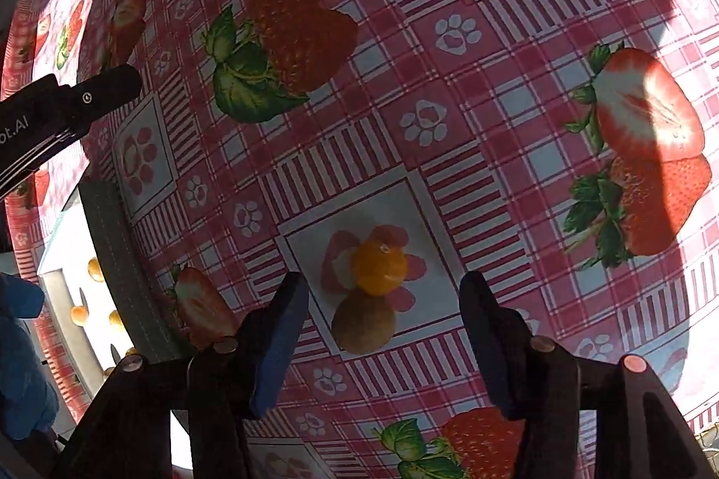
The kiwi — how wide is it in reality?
25 millimeters

